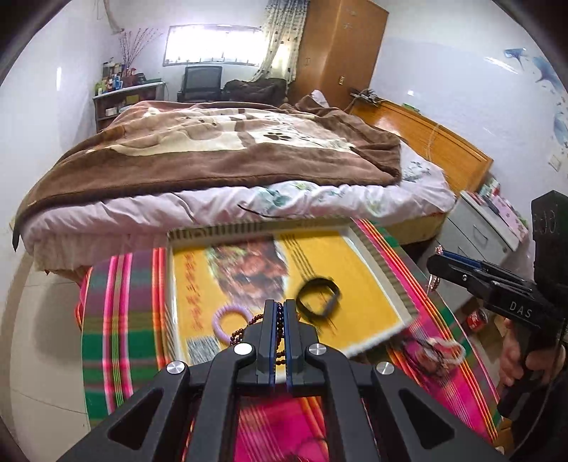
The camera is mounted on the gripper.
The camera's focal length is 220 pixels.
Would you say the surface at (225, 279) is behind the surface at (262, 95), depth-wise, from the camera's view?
Nope.
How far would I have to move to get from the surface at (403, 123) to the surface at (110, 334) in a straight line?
78.8 in.
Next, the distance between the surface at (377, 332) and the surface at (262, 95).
91.1 in.
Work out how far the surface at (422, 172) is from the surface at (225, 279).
47.0 in.
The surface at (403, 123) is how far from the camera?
52.9 in.
